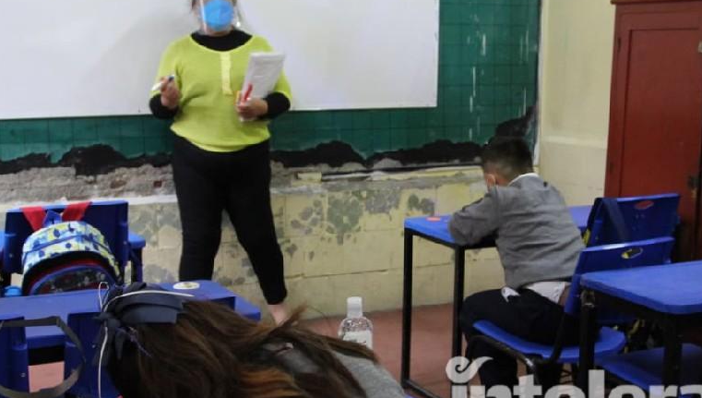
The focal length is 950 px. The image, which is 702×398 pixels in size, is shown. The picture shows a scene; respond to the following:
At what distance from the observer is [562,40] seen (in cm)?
576

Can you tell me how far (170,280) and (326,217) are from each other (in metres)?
0.93

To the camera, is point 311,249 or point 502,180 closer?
point 502,180

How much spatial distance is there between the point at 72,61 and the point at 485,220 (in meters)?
2.24

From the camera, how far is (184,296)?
4.33 feet

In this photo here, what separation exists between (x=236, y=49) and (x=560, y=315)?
2.16m

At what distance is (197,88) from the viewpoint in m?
4.56

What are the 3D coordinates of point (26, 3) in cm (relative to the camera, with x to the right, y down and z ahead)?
(-153, -92, 445)

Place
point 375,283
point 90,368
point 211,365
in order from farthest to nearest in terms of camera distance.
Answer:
point 375,283 > point 90,368 > point 211,365

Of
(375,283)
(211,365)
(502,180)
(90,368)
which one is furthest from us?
(375,283)

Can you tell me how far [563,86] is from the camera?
5778 mm

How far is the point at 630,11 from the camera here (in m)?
4.46

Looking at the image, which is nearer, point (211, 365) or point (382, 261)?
point (211, 365)

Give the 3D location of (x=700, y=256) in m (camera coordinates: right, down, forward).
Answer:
(1.52, 0.25, 4.23)

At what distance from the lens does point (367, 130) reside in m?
5.39

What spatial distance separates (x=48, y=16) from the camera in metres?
4.50

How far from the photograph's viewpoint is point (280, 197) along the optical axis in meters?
5.11

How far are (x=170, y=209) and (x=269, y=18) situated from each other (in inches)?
44.6

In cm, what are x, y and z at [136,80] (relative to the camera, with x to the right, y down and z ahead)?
(-107, -59, 473)

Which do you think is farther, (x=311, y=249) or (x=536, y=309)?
(x=311, y=249)

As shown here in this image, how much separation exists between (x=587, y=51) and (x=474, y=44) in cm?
64

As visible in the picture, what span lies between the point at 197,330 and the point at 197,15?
368 centimetres

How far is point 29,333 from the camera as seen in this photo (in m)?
2.33
